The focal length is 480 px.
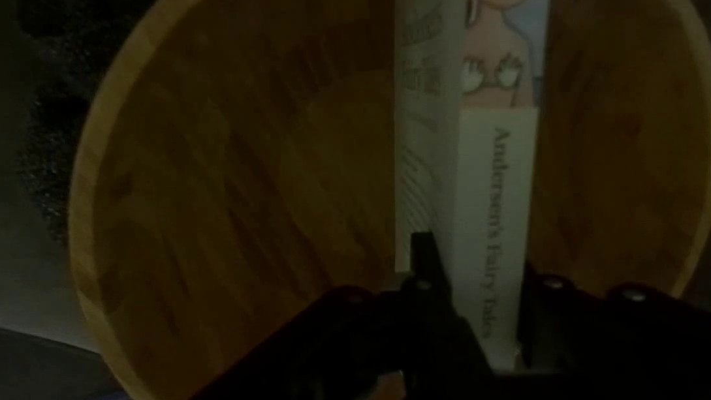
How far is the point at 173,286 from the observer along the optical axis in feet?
0.807

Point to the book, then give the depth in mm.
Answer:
(495,227), 123 mm

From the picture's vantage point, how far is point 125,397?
1.453 ft

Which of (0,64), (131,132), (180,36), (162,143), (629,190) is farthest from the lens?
(0,64)

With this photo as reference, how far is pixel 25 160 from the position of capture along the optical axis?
0.893 feet

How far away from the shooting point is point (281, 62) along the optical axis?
0.795 ft

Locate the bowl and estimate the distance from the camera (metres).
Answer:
(82, 221), 0.181 metres

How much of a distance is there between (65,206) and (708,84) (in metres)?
0.320

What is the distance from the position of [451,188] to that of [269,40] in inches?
4.90

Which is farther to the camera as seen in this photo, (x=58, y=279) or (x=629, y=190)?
(x=58, y=279)

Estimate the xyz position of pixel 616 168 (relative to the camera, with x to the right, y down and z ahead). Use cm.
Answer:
(14.2, -1.7, 25.5)

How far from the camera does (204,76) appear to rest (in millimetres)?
195

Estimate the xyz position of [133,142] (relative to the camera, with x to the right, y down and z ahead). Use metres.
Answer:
(-0.084, -0.022, 0.185)

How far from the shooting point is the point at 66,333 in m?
0.415

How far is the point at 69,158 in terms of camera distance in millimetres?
262

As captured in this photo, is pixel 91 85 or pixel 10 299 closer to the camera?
pixel 91 85

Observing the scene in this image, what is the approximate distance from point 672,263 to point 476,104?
193mm

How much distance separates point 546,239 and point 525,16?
0.225 meters

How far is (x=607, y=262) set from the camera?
0.272 meters
